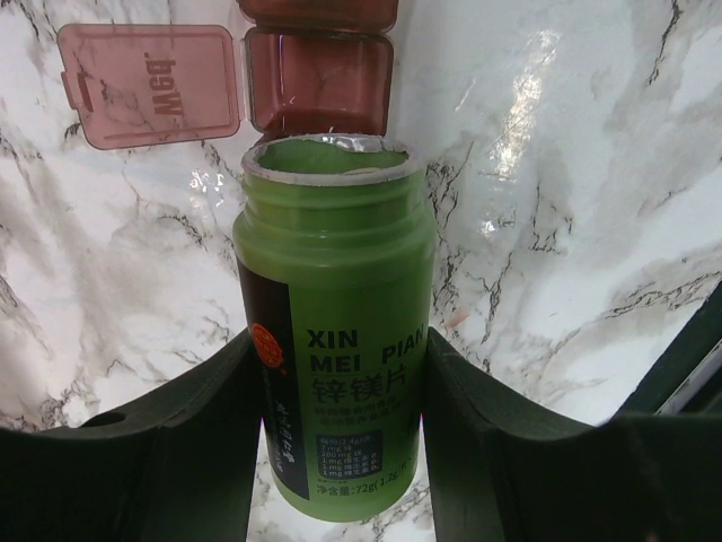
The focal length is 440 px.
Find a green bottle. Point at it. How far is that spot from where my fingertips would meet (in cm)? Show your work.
Where the fingertips would meet: at (345, 332), depth ~ 14.9 cm
Green bottle: at (334, 230), depth ~ 8.9 cm
Ahead = object depth - fingertip depth = 8.9 - 14.9 = -6.0 cm
Right of the fingertips ~ 0.0 cm
Down from the fingertips ~ -2.8 cm
Distance = sqrt(ahead**2 + right**2 + down**2) = sqrt((-6.0)**2 + 0.0**2 + (-2.8)**2) = 6.6 cm
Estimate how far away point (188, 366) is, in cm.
22.2
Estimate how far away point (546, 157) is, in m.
0.144
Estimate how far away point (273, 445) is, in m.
0.126
